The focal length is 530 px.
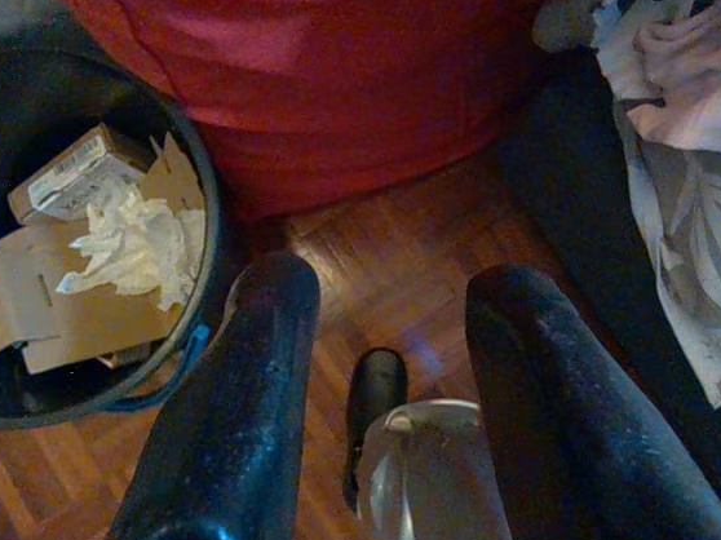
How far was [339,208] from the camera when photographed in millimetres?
662

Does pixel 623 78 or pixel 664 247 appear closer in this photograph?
pixel 623 78

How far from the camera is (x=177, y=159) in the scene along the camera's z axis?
1.553 feet

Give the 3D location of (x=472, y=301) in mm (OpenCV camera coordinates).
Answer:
(22, 6, 102)

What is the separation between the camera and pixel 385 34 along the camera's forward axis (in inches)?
14.85

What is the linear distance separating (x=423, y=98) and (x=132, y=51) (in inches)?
10.24

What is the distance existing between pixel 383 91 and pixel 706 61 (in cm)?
23.8

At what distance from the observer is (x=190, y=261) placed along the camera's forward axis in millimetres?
463

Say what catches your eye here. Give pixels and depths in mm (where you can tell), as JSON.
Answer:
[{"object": "wooden floor", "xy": [380, 252], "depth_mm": 660}, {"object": "black bin", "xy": [204, 207]}]

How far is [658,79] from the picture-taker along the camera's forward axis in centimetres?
30.4

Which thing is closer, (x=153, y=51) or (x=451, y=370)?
(x=153, y=51)

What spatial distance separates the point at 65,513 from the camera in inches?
25.85

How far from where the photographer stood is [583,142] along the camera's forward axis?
1.498 ft

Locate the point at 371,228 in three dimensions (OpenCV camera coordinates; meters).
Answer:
(0.013, -0.053, 0.661)

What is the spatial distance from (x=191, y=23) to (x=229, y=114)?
0.111 meters

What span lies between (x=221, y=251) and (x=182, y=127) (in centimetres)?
9.4

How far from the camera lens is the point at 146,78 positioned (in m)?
0.356
